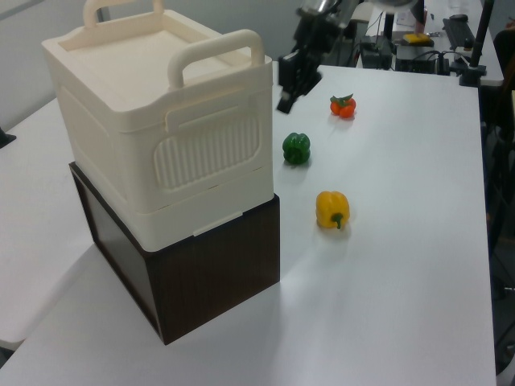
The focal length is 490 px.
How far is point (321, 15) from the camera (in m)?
0.851
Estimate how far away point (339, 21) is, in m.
0.846
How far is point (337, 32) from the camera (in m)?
0.865
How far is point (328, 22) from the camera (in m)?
0.855
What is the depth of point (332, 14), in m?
0.838
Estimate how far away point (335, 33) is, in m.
0.864
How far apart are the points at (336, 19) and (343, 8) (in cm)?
2.1
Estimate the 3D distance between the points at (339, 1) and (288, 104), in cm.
19.9
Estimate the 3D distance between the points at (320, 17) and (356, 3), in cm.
6.8
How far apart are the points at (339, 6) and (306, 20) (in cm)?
6.1
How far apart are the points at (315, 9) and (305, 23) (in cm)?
3.1
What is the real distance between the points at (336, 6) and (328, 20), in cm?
2.9
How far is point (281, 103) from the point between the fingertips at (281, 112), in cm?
2.0
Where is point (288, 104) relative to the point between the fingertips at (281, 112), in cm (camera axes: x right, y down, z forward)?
1.3, -1.1, -1.5
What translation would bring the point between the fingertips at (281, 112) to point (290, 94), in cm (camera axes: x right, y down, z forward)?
1.5, -2.9, -2.1
